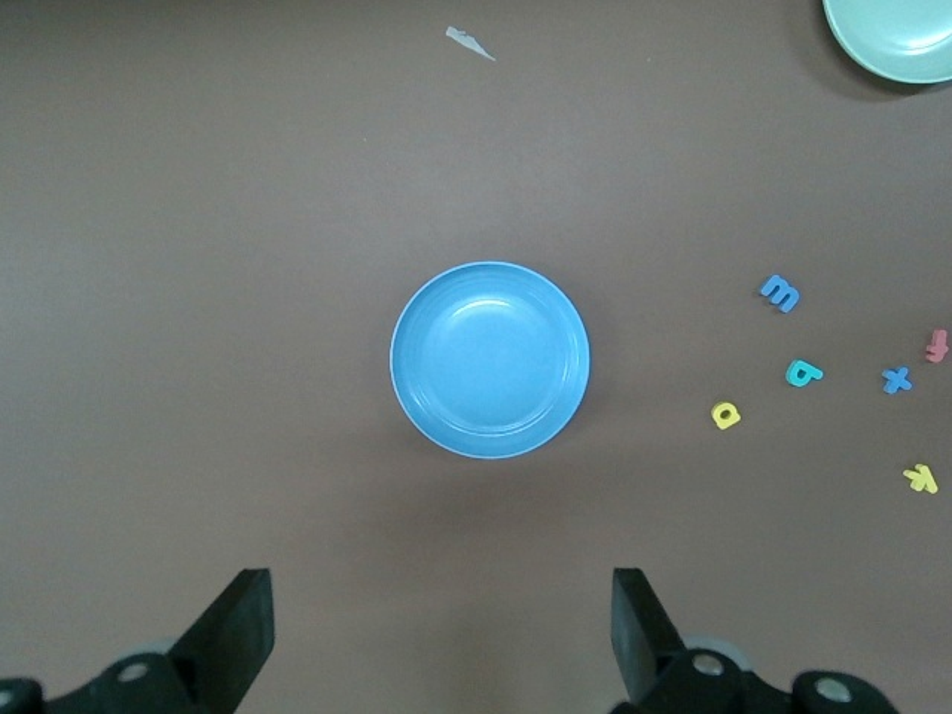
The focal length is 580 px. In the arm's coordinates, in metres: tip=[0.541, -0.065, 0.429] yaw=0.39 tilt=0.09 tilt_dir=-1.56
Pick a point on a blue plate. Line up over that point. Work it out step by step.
Blue plate: pixel (491, 342)
Going straight down, the gripper lands at: (484, 352)
Offset right in the image ~ 0.006 m
Offset up in the image ~ 0.010 m
Image right, in the arm's axes = (cos(yaw), sin(yaw)) = (cos(0.39), sin(0.39)) = (0.925, 0.380)
Image up, in the arm's axes = (-sin(yaw), cos(yaw)) = (-0.380, 0.925)
Move = offset right * image right + offset up * image up = 0.006 * (0.925, 0.380) + 0.010 * (-0.380, 0.925) = (0.002, 0.012) m
Target = tip + move = (0.541, -0.065) + (0.002, 0.012) = (0.543, -0.053) m
Length of the move = sqrt(0.002**2 + 0.012**2) = 0.012 m
Lined up already (within 0.02 m)? 0.012 < 0.02, so yes
